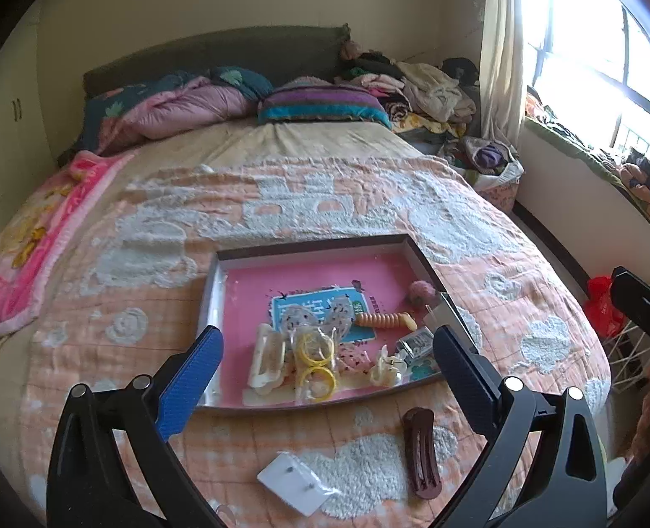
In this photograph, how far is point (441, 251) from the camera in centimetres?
42.4

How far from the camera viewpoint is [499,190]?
121.3 centimetres

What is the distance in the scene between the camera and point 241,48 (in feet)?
4.266

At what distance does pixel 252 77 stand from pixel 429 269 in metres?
1.225

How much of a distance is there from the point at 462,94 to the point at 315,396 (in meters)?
2.008

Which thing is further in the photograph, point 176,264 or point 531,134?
point 531,134

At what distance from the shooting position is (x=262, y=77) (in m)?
1.039

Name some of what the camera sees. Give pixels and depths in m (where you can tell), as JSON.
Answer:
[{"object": "white clip", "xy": [266, 362], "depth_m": 0.247}, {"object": "shallow tray", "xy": [314, 245], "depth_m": 0.383}, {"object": "orange spiral tie", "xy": [384, 320]}]

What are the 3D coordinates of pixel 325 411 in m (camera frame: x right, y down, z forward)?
(0.000, 0.152, 0.236)

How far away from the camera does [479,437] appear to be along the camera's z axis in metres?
0.206

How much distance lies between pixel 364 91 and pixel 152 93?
1.032 meters

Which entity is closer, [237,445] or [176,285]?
[237,445]

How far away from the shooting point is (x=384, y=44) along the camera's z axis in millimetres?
1522

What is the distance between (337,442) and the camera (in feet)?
0.704

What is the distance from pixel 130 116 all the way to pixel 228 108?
1.571ft

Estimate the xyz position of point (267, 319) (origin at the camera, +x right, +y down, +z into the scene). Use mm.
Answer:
(-73, 70, 317)

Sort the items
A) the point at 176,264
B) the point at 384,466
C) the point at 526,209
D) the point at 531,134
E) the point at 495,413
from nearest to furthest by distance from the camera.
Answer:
the point at 495,413, the point at 384,466, the point at 176,264, the point at 531,134, the point at 526,209

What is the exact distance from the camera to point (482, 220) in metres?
0.513
